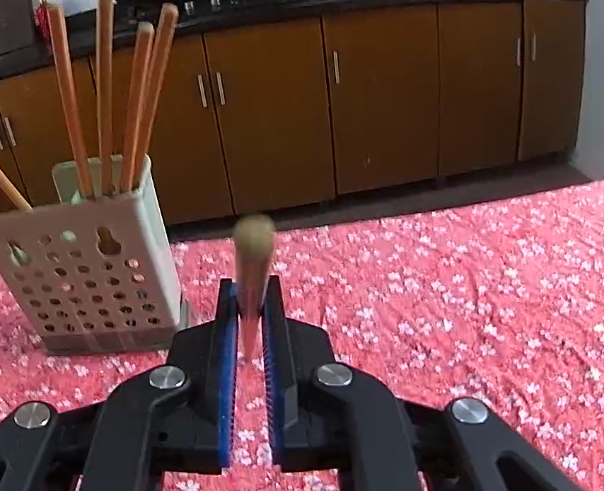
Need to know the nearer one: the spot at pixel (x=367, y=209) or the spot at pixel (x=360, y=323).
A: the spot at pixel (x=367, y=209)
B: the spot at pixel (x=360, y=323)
B

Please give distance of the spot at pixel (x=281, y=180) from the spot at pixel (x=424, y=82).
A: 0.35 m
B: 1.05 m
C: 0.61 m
C

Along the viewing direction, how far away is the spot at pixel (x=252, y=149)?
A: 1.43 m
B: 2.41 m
A

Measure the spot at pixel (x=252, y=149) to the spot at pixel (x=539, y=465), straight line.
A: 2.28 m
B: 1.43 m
B

